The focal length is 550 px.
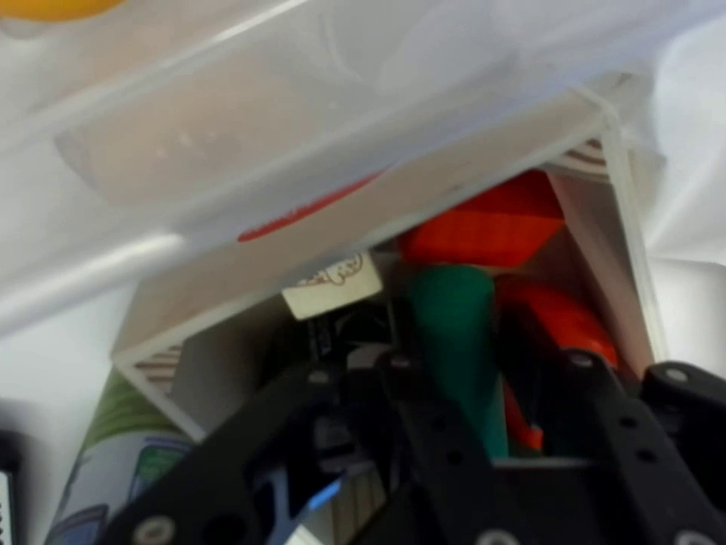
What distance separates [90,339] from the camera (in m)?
0.202

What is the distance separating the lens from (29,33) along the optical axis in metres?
0.146

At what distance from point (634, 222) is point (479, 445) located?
7.0 cm

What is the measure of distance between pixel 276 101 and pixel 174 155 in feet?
0.117

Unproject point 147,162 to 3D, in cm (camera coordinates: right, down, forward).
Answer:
(-6.6, -3.4, 16.8)

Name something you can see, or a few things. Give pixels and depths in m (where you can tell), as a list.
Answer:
- clear lunchbox (115, 258)
- green block (451, 300): 0.154 m
- wooden box (636, 250): 0.134 m

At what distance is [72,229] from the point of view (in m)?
0.178

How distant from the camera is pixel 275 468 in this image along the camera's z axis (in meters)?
0.098

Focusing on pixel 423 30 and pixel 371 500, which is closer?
pixel 423 30

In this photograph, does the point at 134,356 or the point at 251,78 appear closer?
the point at 134,356

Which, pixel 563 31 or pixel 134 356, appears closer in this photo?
pixel 134 356

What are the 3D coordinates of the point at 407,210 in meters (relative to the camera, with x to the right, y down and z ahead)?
(0.010, -0.013, 0.120)

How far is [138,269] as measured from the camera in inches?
7.37

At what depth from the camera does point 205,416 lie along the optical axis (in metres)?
0.147

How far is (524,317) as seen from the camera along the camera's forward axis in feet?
0.498

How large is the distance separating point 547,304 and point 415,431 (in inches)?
3.19

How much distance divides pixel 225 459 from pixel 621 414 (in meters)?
0.070

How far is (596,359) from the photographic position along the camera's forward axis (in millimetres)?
128
